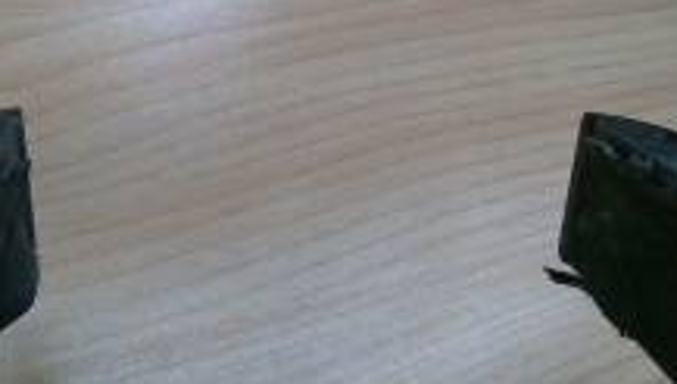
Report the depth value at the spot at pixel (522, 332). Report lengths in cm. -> 14.0 centimeters
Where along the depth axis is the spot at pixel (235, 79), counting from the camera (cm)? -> 15.9 centimeters
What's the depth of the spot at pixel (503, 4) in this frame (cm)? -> 20.6 centimeters
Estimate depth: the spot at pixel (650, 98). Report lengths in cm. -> 19.6 centimeters
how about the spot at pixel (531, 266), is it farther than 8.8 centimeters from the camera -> yes
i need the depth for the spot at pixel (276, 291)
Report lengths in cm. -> 13.0 centimeters
